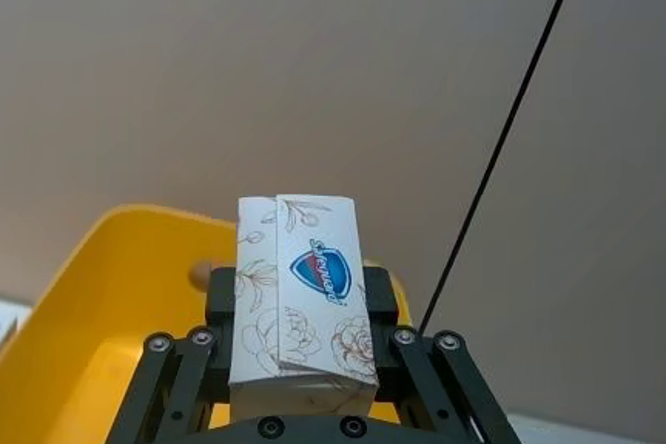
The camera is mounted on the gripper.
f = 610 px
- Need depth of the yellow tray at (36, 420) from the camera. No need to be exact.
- ~34 centimetres.
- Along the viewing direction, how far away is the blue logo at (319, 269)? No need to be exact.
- ~16 centimetres.
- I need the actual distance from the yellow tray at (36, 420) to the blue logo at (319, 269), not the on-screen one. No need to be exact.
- ~25 centimetres.
